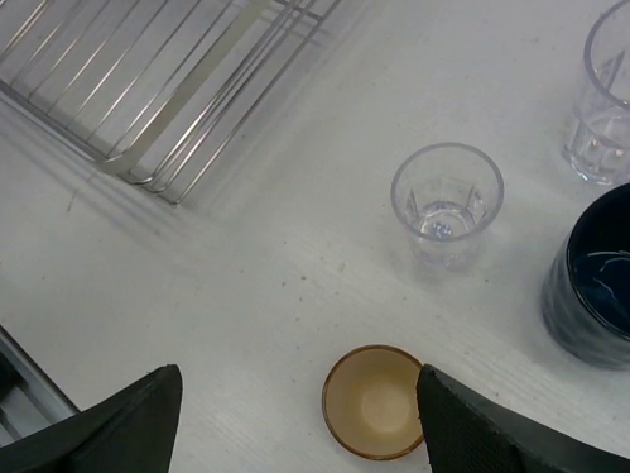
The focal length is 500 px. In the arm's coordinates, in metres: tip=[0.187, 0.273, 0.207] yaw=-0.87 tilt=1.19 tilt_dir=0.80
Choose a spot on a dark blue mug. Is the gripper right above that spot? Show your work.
Dark blue mug: at (616, 301)
Going straight down, the gripper lands at: (370, 421)
Error right in the picture ≈ 0.156 m
Error up in the picture ≈ 0.069 m
Picture right, in the arm's axes = (cos(yaw), sin(yaw)) = (cos(-0.87), sin(-0.87)) = (0.645, -0.764)
Picture up, in the arm's axes = (-sin(yaw), cos(yaw)) = (0.764, 0.645)
Move = error right × picture right + error up × picture up = 0.156 × (0.645, -0.764) + 0.069 × (0.764, 0.645) = (0.153, -0.075) m
New position = tip + move = (0.187, 0.273) + (0.153, -0.075) = (0.340, 0.198) m
Length of the move = √(0.153² + (-0.075)²) = 0.170 m
Lined up (within 0.02 m)? 0.170 ≥ 0.02, so no
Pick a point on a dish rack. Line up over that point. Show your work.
Dish rack: at (145, 84)
Going straight down, the gripper lands at: (370, 421)
Error right in the picture ≈ -0.191 m
Error up in the picture ≈ 0.308 m
Picture right, in the arm's axes = (cos(yaw), sin(yaw)) = (cos(-0.87), sin(-0.87)) = (0.645, -0.764)
Picture up, in the arm's axes = (-sin(yaw), cos(yaw)) = (0.764, 0.645)
Move = error right × picture right + error up × picture up = -0.191 × (0.645, -0.764) + 0.308 × (0.764, 0.645) = (0.112, 0.345) m
New position = tip + move = (0.187, 0.273) + (0.112, 0.345) = (0.299, 0.618) m
Length of the move = √(0.112² + 0.345²) = 0.363 m
Lined up before moving (within 0.02 m)? 0.363 ≥ 0.02, so no
